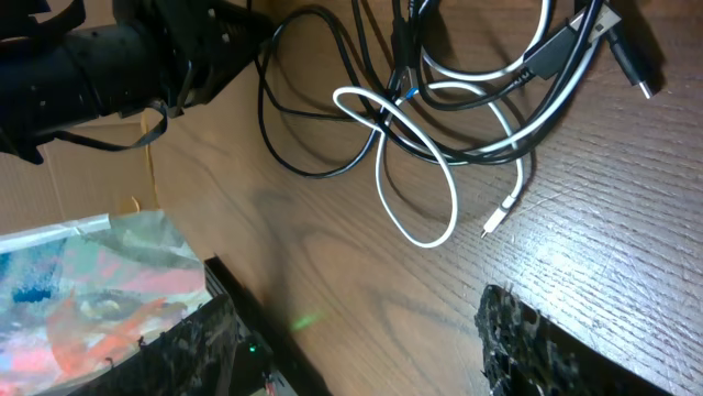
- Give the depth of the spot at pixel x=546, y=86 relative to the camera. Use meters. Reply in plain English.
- 0.165 meters, roughly.
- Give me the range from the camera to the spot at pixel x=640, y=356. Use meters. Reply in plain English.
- I'd say 0.159 meters.
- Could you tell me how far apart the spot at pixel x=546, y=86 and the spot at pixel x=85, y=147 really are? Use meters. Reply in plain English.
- Just about 0.835 meters.
